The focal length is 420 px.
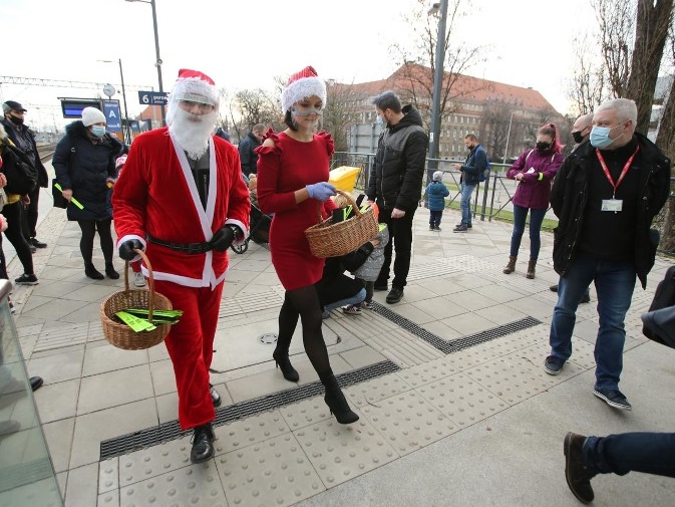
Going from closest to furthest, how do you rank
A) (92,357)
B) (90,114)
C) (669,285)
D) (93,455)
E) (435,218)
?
(669,285) → (93,455) → (92,357) → (90,114) → (435,218)

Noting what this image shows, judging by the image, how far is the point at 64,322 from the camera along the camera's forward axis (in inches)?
157

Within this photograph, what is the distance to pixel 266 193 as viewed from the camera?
2.46m

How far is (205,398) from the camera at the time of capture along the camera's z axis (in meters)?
2.25

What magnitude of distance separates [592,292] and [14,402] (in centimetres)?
565

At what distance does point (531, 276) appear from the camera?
18.2ft

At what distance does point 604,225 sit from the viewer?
2.83 meters

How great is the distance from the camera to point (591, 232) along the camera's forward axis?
288 cm

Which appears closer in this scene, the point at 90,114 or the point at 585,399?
the point at 585,399

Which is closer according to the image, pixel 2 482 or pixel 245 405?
pixel 2 482

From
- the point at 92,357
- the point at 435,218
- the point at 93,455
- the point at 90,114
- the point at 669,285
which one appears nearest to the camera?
the point at 669,285

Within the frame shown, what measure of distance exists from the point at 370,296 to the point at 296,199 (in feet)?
7.41

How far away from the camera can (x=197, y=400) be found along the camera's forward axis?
2.22 m

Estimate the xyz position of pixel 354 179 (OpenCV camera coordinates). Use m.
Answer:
(0.26, -1.15, 6.55)

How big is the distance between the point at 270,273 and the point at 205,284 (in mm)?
3376

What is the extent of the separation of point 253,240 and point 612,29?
9913mm

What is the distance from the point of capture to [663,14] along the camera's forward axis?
29.6 ft

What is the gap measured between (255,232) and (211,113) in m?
4.04

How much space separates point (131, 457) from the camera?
229 cm

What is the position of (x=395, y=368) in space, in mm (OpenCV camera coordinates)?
(445, 888, 3264)

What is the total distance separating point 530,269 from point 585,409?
9.84ft

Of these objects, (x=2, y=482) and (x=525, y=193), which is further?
(x=525, y=193)

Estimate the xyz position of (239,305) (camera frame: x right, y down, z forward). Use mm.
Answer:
(-1050, 555, 4491)
